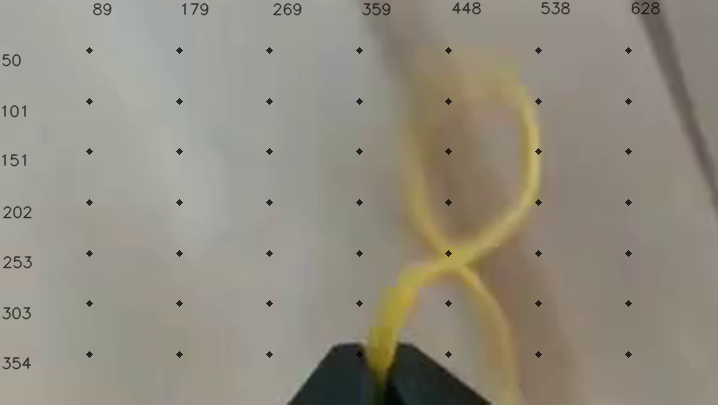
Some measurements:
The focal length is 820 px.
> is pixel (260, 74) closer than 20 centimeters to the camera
yes
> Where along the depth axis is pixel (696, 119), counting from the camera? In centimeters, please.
14.4 centimeters
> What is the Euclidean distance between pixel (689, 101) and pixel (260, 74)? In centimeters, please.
7.4 centimeters
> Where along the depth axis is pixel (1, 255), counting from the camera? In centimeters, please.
15.1 centimeters
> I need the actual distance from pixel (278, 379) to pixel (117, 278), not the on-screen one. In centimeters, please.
3.5 centimeters
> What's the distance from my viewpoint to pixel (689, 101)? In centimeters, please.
14.4 centimeters
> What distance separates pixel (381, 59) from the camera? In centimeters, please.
14.7 centimeters
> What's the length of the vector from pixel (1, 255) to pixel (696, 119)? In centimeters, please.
12.7 centimeters
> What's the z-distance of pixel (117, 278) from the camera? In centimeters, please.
15.0 centimeters
